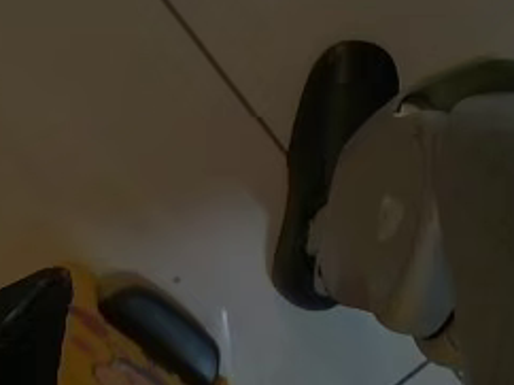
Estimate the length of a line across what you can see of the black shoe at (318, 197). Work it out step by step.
True size ≈ 18.7 cm
Opposite edges: (288, 299), (365, 42)
Size in the image = sqrt((365 - 288)^2 + (299 - 42)^2) = 268 px
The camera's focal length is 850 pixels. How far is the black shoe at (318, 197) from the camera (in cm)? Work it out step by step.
Depth = focal length * true size / size in the image = 850 * 18.7 / 268 = 59.3 cm
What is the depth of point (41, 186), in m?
0.575
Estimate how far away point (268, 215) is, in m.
0.606
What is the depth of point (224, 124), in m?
0.588
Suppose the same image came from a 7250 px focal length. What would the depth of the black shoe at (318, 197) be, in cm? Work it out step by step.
Depth = focal length * true size / size in the image = 7250 * 18.7 / 268 = 505.9 cm
